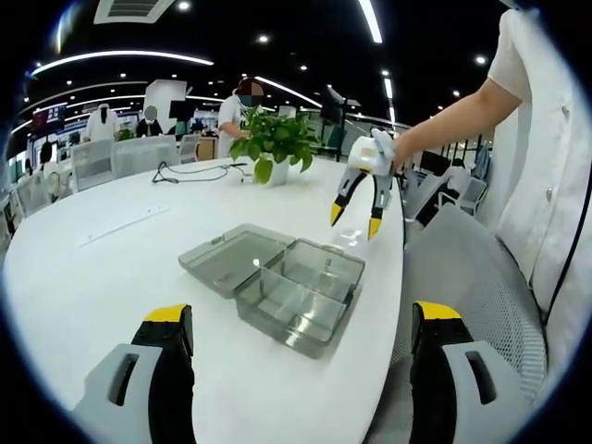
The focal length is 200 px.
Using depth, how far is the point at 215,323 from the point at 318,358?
5.0 inches.
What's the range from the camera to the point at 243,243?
12.8 inches.
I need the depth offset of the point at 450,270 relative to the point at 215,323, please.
1.4 inches.
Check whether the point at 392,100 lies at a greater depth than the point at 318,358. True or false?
True.
